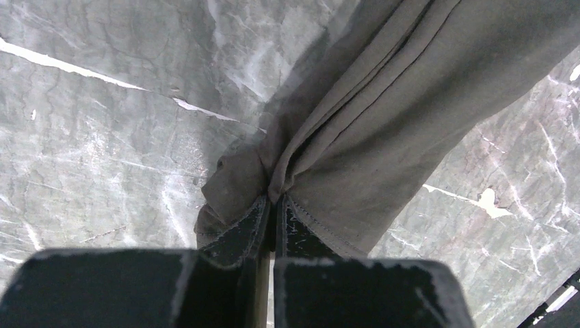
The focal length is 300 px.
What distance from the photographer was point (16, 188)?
13.5 centimetres

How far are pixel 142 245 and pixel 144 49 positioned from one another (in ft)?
0.335

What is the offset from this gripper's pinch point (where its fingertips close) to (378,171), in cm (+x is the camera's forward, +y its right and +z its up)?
(0.5, 5.3, 1.4)

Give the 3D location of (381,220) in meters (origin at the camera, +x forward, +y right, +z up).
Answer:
(0.171, 0.053, -0.032)

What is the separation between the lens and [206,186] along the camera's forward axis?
14.6 cm

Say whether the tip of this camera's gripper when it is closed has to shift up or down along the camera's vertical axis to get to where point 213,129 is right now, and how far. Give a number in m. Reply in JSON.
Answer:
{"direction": "up", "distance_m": 0.034}

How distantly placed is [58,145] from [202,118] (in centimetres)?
6.4

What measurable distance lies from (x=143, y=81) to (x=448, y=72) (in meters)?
0.135

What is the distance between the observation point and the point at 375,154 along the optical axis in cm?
14.6

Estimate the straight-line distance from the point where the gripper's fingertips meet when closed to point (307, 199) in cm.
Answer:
1.7

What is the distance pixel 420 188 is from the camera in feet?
0.550

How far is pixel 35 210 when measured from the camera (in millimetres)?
141

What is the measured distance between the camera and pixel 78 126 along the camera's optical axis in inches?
5.00

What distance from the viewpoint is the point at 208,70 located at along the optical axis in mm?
125

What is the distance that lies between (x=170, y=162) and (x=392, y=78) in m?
0.110

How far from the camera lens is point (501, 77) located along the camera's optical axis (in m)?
0.133

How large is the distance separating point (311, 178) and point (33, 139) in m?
0.126

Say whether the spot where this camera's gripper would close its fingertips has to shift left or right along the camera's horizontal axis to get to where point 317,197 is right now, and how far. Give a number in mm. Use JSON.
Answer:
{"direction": "right", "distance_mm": 21}

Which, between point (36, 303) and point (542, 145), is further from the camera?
point (542, 145)

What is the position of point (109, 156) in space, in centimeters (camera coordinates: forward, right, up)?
(13.5, -8.3, 0.4)

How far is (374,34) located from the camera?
0.124m

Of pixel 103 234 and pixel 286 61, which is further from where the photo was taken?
pixel 103 234

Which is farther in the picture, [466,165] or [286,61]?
[466,165]

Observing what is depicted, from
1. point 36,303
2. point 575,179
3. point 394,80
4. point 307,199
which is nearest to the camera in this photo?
point 36,303

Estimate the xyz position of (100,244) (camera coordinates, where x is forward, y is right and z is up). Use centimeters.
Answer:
(15.6, -10.0, -4.2)

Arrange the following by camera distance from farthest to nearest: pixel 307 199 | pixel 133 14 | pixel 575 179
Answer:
1. pixel 575 179
2. pixel 307 199
3. pixel 133 14

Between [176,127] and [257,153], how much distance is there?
3.8 cm
